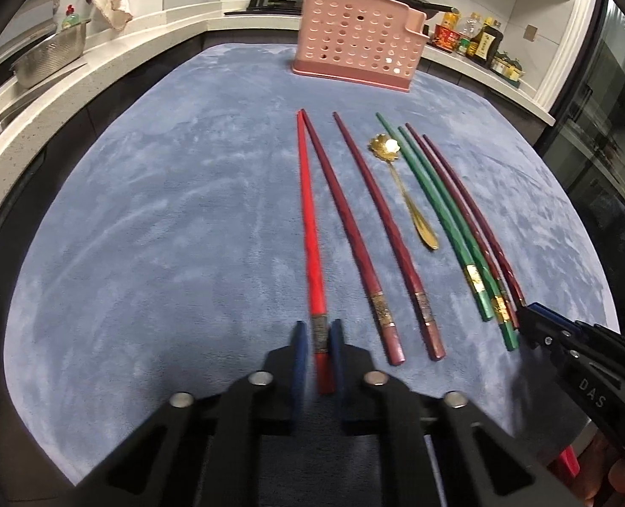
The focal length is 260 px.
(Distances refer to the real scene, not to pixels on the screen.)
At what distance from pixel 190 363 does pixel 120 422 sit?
0.055 m

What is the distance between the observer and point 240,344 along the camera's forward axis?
11.7 centimetres

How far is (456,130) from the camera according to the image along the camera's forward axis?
28.8 cm

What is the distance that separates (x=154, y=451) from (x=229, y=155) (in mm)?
194

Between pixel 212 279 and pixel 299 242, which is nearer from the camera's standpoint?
pixel 212 279

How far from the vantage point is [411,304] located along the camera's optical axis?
140 mm

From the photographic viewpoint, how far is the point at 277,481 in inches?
3.25

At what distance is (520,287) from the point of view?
158 millimetres

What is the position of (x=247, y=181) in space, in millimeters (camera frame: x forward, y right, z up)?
(174, -46, 51)

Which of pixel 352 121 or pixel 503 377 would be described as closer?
pixel 503 377

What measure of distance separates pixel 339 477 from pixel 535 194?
377mm

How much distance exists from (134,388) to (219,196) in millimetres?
128

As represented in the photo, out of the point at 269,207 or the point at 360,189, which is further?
the point at 360,189

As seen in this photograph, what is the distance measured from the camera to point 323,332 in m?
0.126

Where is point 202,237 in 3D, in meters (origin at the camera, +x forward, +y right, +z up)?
(0.145, -0.065, 0.010)

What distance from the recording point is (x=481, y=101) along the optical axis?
44.6 cm

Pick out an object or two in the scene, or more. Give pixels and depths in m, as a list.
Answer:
- bright red chopstick (309, 222): 0.160 m

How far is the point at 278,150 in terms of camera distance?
0.198 m
